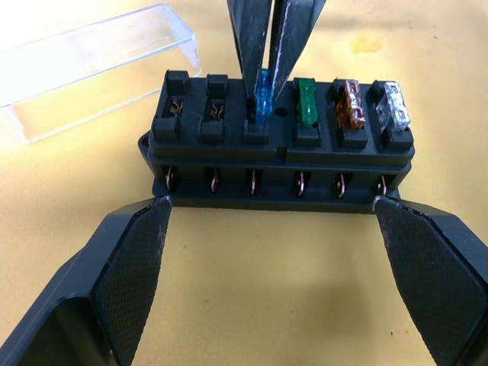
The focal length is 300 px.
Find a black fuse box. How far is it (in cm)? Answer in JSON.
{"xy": [207, 152], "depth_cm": 10.3}
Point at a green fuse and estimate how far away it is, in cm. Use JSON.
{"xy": [307, 110], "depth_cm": 10.1}
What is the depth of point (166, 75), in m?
0.112
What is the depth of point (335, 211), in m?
0.118
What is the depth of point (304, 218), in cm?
11.9
